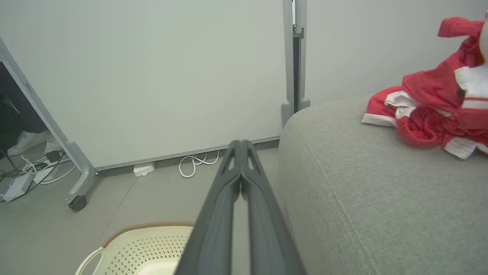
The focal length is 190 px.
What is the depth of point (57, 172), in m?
1.063
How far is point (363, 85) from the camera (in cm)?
74.8
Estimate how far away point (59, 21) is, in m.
0.569
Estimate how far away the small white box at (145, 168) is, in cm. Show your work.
True size ≈ 10.0 cm
Edge pixels: (133, 171), (154, 167)
Size in the image = √((154 - 133)² + (171 - 167)²) = 21 px
Depth = focal length · true size / size in the image = 190 · 10.0 / 21 = 90.5 cm
